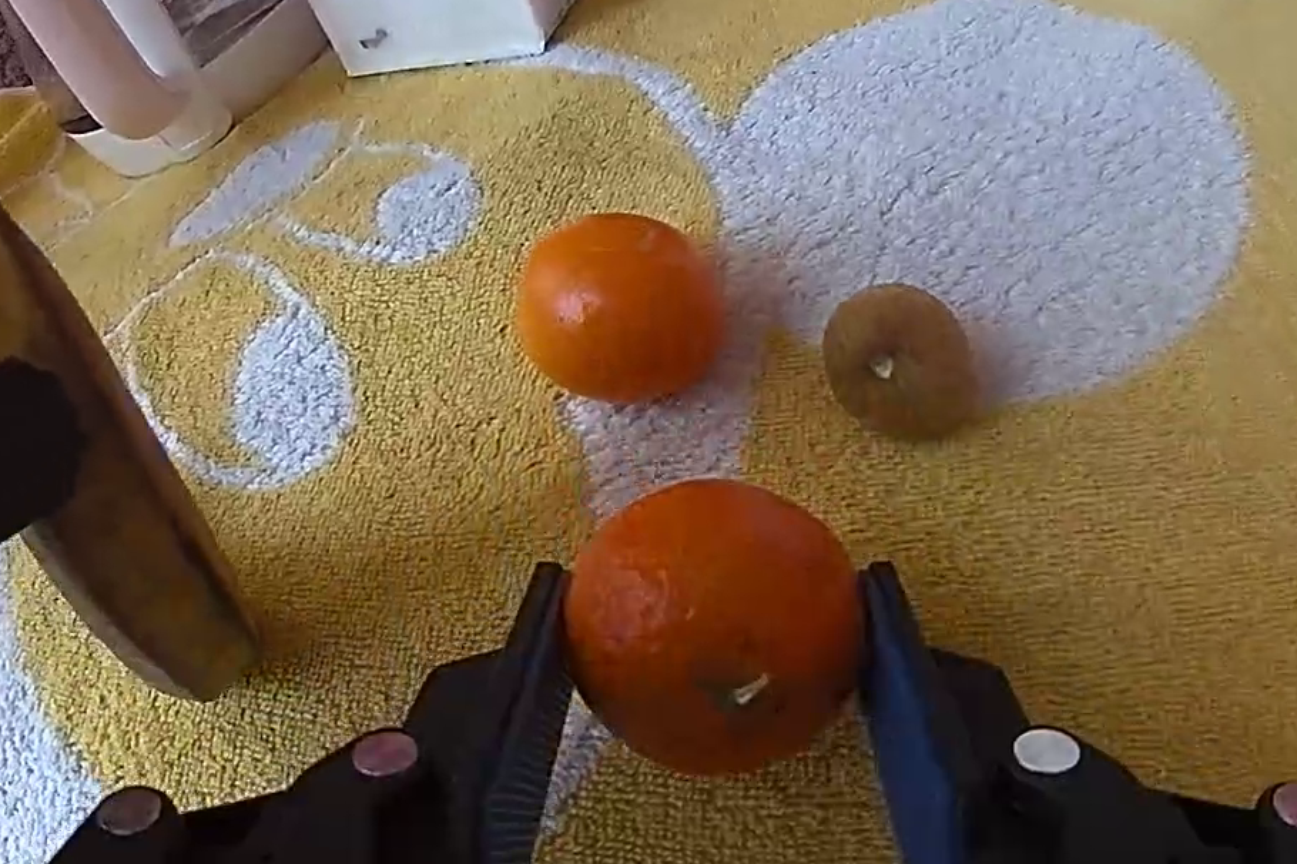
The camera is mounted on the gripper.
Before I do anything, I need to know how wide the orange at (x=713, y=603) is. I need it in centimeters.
I'd estimate 3.7 cm.
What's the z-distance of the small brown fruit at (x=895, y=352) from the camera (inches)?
It's about 5.7 in away.
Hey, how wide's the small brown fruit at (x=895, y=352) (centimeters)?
Somewhere near 2.5 cm.
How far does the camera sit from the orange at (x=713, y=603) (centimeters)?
10.0 cm from the camera.
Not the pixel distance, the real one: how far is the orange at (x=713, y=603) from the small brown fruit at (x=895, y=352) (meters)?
~0.062 m
